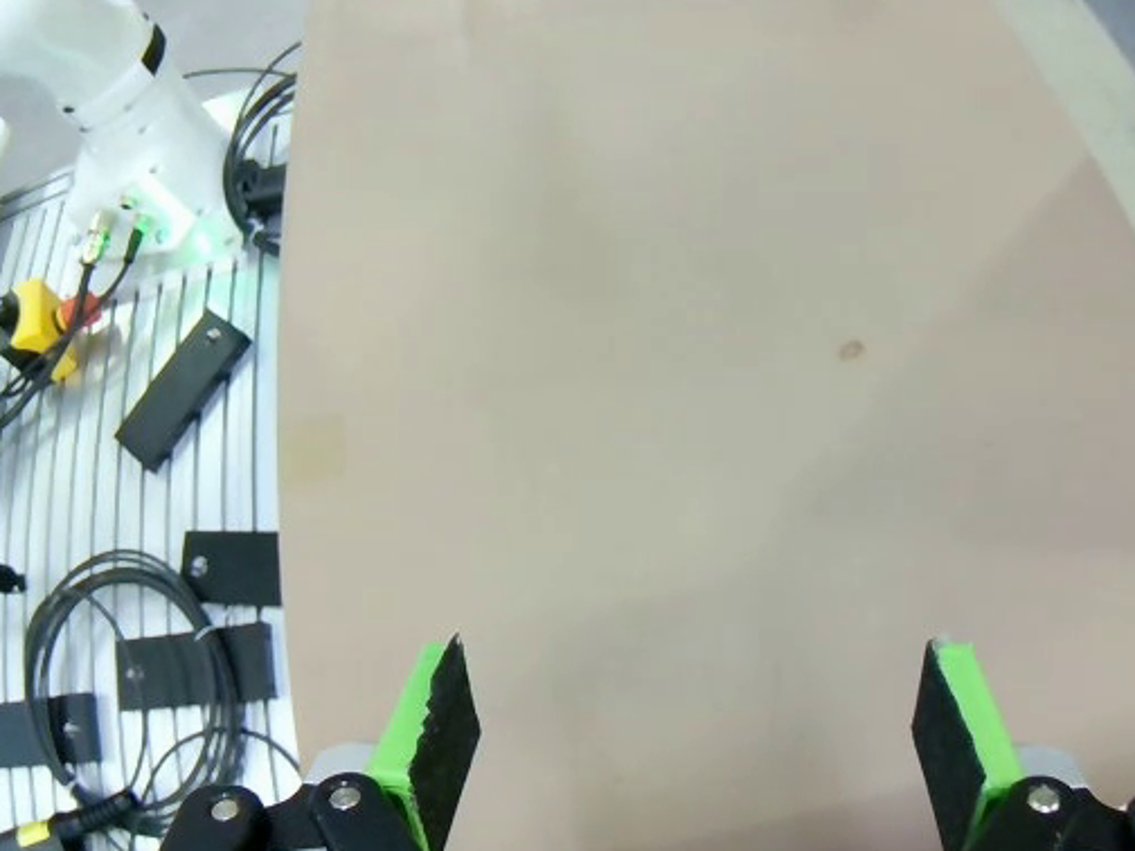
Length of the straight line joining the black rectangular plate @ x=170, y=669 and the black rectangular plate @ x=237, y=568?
0.104 m
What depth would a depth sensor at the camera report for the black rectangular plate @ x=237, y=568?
0.582 m
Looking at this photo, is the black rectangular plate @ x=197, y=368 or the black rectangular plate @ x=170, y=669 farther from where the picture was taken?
The black rectangular plate @ x=197, y=368
